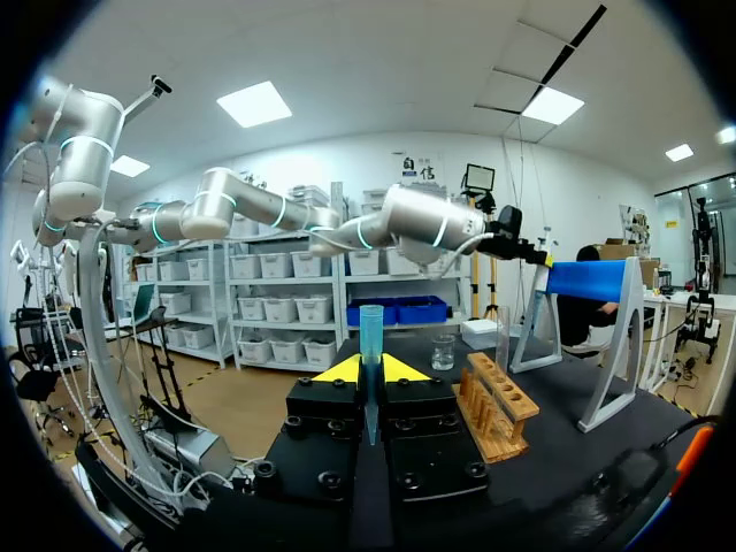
Q1. Can you tell if point [257, 334] is closer to the camera than point [201, 397]? Yes or no?
A1. no

Q2. Can you tell if point [449, 71] is closer to the camera than point [240, 326]? Yes or no?
A2. yes

Q3. Can you tell if point [445, 96] is closer to the camera than point [236, 331]? Yes or no?
A3. yes

Q4. Estimate how far from the lens point [531, 179] is.
A4. around 2.48 metres

Q5. Distance of point [236, 331] relative to point [240, 326]?
A5. around 0.09 metres

